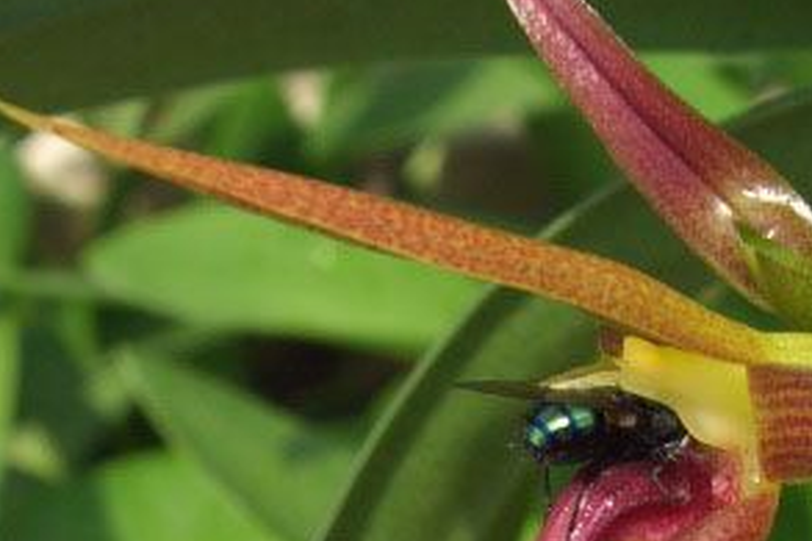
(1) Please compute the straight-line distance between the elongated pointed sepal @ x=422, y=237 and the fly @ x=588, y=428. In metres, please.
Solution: 0.018 metres.
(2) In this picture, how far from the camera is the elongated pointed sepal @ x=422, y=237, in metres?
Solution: 0.121 metres.
